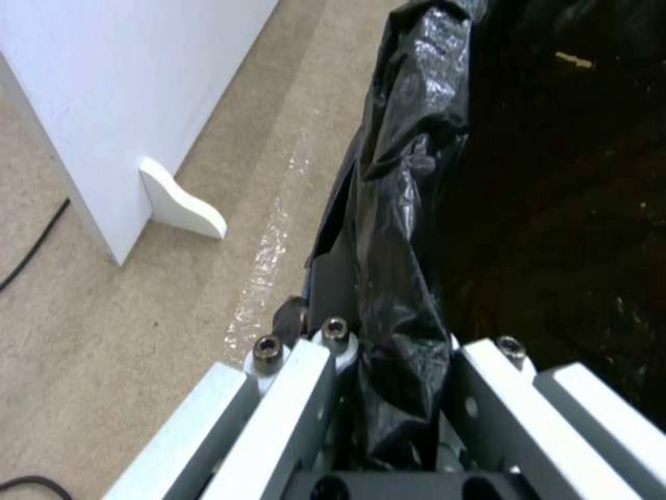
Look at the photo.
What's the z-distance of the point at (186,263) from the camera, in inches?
Roughly 24 in
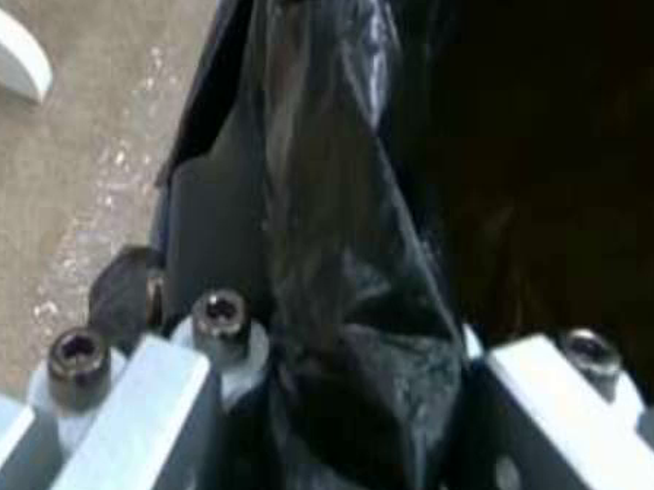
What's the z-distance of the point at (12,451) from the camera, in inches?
Roughly 3 in
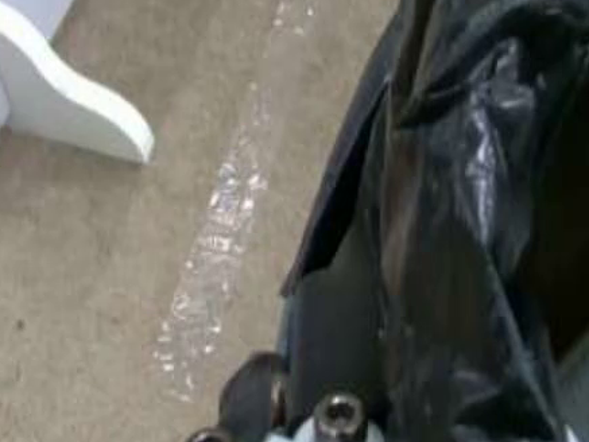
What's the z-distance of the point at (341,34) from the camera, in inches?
Roughly 29 in
